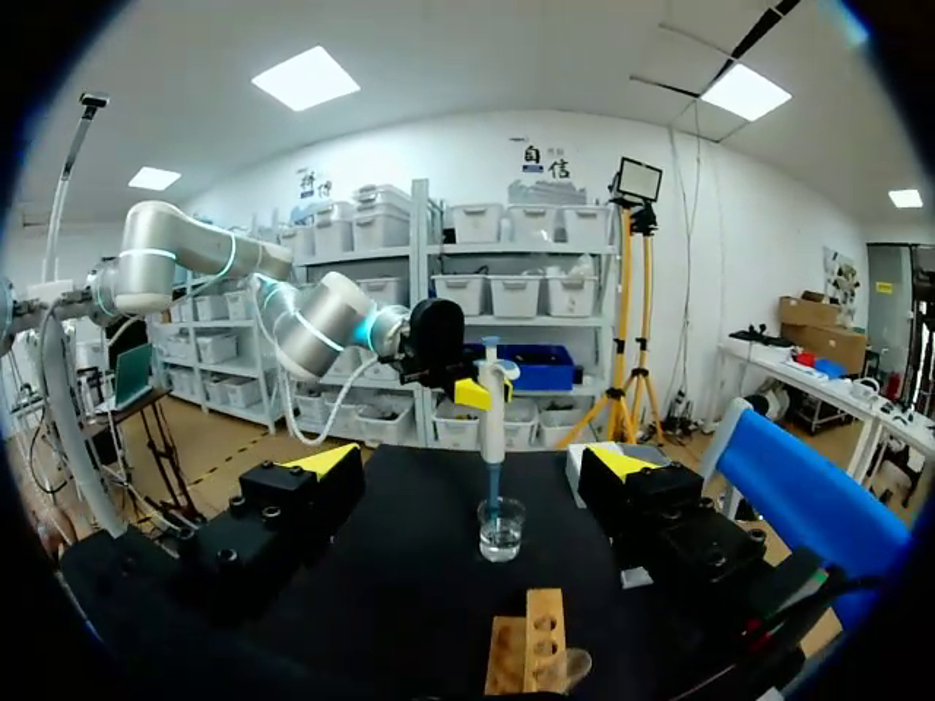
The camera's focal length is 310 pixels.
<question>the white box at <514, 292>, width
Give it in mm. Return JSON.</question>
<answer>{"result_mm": 256}</answer>
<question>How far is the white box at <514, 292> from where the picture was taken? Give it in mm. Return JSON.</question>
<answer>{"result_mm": 1650}</answer>
